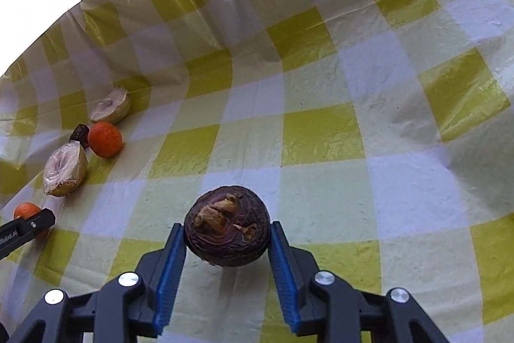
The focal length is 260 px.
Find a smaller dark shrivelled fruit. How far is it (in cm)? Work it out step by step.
Position in the image: (227, 225)
Edge pixels: (184, 225), (269, 225)
Size in pixels = 269 − 184 = 85 px
Physical size ≈ 3.9 cm
Depth = focal length × physical size / size in pixels = 260 × 3.9 / 85 = 11.9 cm
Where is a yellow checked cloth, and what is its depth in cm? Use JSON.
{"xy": [365, 68], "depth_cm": 17.9}
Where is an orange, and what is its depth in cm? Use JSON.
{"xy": [104, 138], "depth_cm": 24.4}
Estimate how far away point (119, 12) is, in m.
0.25
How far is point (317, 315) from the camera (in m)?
0.07
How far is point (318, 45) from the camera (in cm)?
21.5
